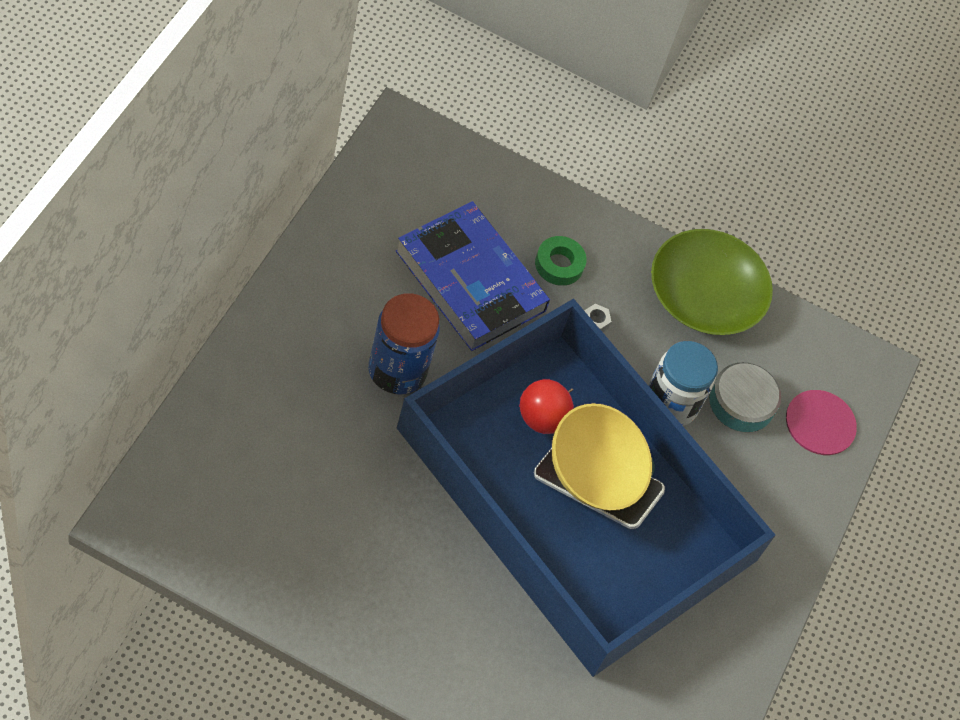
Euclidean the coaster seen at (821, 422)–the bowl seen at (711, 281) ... 0.2 meters
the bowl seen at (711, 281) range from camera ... 2.4 meters
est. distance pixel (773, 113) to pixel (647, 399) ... 1.6 meters
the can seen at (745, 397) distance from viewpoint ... 2.3 meters
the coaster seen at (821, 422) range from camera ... 2.3 meters
